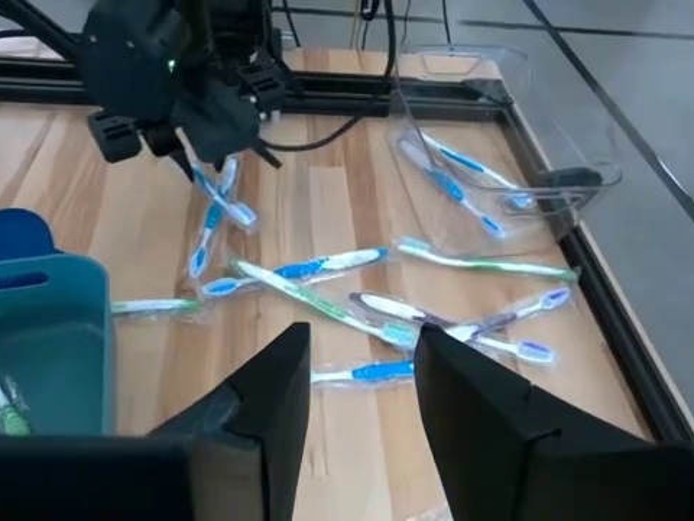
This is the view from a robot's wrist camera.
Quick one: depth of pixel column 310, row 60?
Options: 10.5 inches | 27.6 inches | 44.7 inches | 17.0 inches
27.6 inches
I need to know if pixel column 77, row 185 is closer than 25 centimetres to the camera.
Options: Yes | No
No
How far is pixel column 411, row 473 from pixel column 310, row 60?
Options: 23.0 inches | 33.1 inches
23.0 inches
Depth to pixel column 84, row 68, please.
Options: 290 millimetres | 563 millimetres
290 millimetres
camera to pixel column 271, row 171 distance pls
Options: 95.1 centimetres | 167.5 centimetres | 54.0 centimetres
54.0 centimetres
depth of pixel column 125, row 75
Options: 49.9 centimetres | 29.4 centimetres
29.4 centimetres
